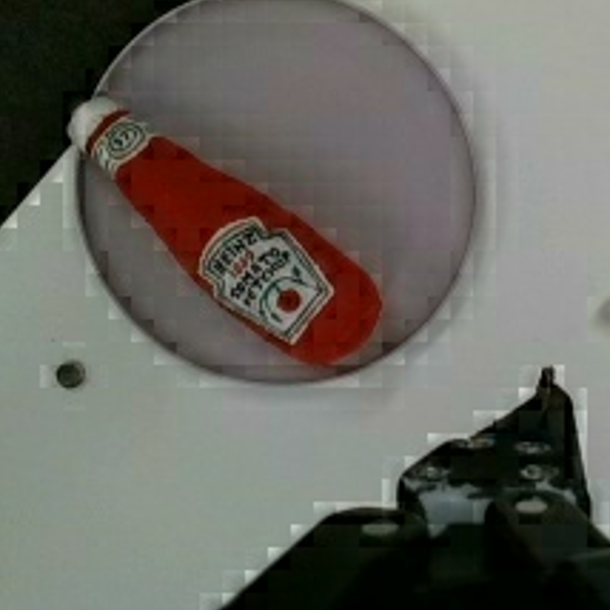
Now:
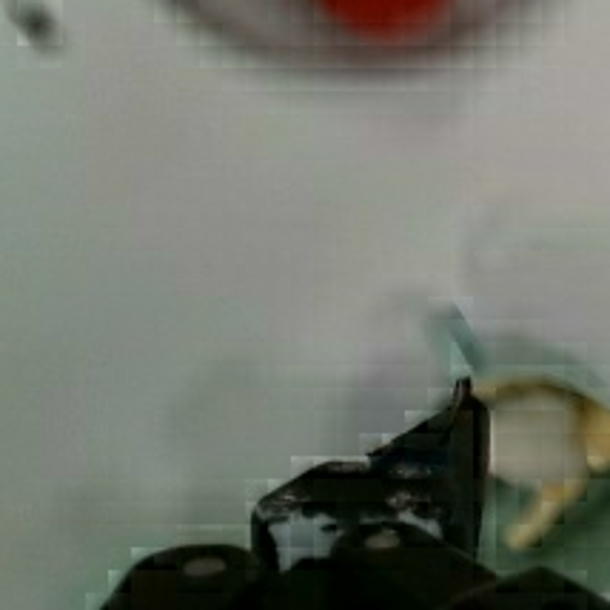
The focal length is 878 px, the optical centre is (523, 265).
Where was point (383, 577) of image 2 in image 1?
on the gripper
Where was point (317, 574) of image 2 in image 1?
on the gripper
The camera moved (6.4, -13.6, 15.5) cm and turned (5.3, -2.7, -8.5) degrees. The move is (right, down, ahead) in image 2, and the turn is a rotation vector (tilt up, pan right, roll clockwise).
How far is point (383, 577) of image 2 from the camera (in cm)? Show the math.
In image 1: it moves with the camera, so can't triangulate
Depth by eye: about 9.4 cm
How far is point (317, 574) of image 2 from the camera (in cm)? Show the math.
In image 1: it moves with the camera, so can't triangulate
Depth by eye: about 10.3 cm
